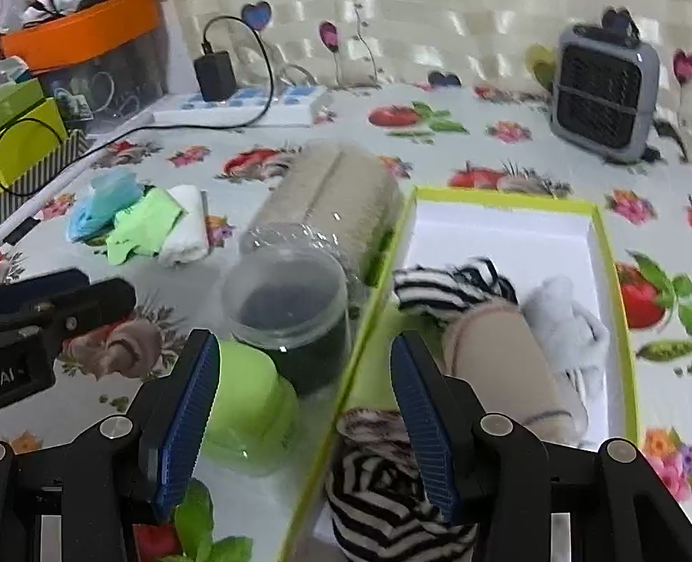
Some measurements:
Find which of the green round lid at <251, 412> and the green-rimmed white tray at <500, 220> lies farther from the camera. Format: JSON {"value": "green-rimmed white tray"}
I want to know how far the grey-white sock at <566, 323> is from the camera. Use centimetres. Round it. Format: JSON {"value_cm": 20}
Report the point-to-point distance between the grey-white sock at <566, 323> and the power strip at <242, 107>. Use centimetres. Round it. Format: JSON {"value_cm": 48}
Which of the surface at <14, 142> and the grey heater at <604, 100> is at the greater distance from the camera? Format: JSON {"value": "surface at <14, 142>"}
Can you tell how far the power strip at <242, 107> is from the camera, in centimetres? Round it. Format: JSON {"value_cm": 53}
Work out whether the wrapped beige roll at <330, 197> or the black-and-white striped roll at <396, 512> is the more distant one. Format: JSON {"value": "wrapped beige roll"}
